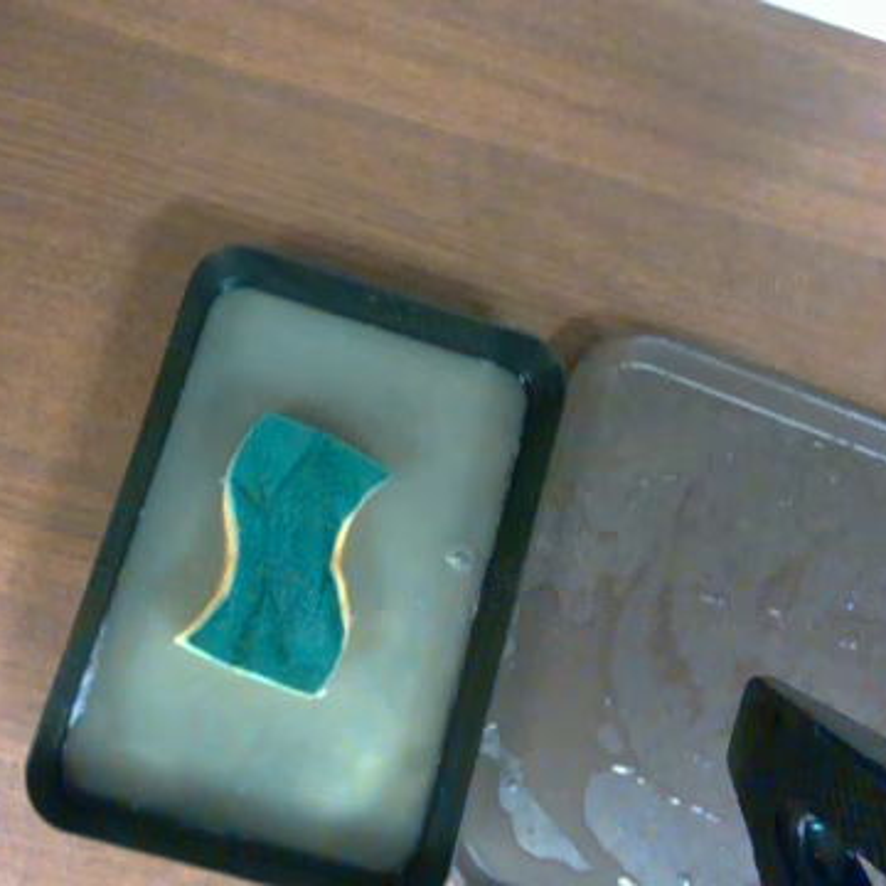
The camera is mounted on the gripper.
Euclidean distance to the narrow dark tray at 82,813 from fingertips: 31.0cm.
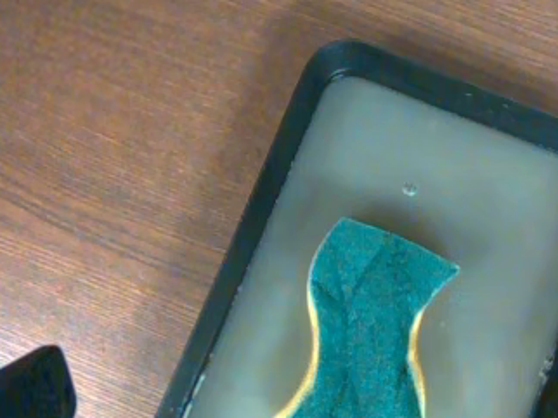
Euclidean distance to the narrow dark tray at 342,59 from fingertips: 24.3cm.
